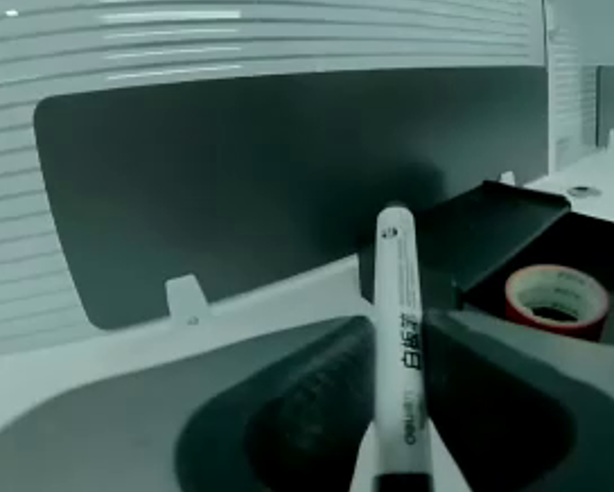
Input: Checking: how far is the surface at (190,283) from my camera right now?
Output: 37.8 cm
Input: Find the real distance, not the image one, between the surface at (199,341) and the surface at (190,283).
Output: 6.0 cm
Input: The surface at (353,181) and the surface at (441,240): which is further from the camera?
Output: The surface at (353,181)
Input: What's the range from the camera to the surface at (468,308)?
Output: 25.9 cm
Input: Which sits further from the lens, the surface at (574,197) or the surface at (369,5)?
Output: The surface at (574,197)
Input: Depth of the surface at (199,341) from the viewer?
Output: 36.5 cm
